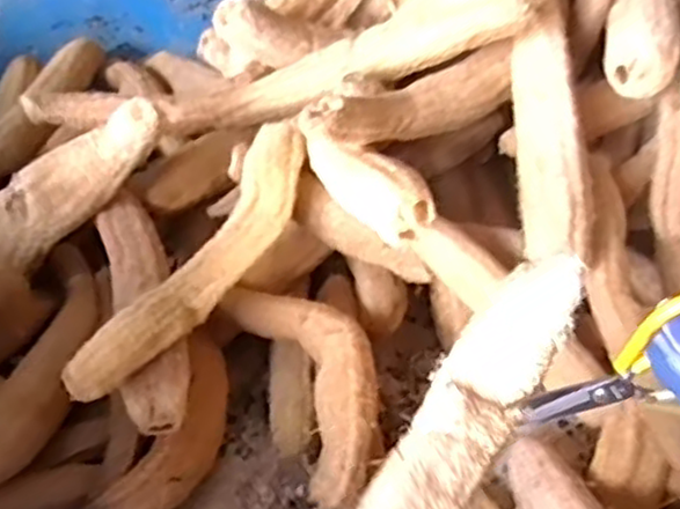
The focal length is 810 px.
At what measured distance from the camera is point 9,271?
1.000m

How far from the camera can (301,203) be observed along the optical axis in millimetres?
993

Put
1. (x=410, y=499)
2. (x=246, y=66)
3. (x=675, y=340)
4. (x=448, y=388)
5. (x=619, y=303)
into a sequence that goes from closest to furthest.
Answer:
1. (x=675, y=340)
2. (x=410, y=499)
3. (x=448, y=388)
4. (x=619, y=303)
5. (x=246, y=66)

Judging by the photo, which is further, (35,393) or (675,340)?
(35,393)

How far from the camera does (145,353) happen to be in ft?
2.653

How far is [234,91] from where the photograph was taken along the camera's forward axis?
3.621ft

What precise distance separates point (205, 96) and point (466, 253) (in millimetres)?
456

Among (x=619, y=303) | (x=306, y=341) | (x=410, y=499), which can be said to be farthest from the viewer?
(x=306, y=341)

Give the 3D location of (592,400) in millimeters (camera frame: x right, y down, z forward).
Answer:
(170, 99, 531)

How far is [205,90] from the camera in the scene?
116.8 centimetres

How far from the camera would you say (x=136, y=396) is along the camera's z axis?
831 millimetres

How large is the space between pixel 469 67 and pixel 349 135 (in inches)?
9.08

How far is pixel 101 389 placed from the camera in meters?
0.788

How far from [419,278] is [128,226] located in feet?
1.196

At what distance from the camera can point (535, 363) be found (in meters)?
0.577

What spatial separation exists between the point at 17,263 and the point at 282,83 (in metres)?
0.389

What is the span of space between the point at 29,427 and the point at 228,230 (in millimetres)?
293

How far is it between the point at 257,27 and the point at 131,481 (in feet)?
1.832

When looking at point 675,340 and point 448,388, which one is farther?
point 448,388

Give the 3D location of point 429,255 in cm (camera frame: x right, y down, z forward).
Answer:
(9.9, 0.2, 89.4)

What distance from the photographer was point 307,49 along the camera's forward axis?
1.060m

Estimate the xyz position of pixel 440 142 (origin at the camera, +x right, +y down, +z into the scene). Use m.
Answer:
(0.137, -0.149, 1.100)

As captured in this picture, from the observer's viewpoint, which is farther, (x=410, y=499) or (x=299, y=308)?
(x=299, y=308)
